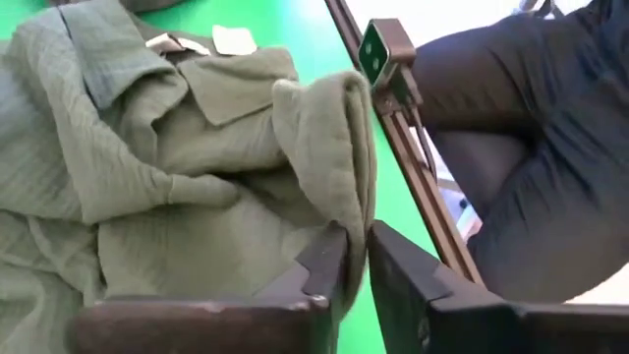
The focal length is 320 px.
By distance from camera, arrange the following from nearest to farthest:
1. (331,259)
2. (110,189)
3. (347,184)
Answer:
1. (331,259)
2. (347,184)
3. (110,189)

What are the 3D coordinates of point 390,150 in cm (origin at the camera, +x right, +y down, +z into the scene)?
(6.2, -2.5, 27.2)

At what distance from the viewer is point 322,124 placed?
4.00 inches

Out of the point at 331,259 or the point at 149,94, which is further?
the point at 149,94

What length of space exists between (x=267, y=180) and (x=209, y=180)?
3.5 cm

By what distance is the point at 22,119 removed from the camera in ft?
0.580

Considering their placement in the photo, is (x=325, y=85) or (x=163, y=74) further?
(x=163, y=74)

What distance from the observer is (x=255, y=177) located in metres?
0.200

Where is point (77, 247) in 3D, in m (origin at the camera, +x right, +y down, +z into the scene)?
(-0.137, 0.038, 0.179)

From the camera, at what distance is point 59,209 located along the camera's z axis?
0.568 feet

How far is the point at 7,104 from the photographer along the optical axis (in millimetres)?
177

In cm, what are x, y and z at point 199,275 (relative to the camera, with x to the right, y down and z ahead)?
(-6.7, 5.4, 17.9)

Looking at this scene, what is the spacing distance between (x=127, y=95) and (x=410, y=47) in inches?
8.18

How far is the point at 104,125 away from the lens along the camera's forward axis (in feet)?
0.554

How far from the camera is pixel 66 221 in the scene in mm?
181

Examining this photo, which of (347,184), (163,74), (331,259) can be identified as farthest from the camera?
(163,74)

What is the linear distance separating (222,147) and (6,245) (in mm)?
129

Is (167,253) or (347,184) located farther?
(167,253)

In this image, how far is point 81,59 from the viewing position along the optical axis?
0.612 feet

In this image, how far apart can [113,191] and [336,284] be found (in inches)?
5.78

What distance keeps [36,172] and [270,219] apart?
13.1 centimetres

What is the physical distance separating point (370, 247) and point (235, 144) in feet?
0.406

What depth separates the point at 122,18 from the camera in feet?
0.690
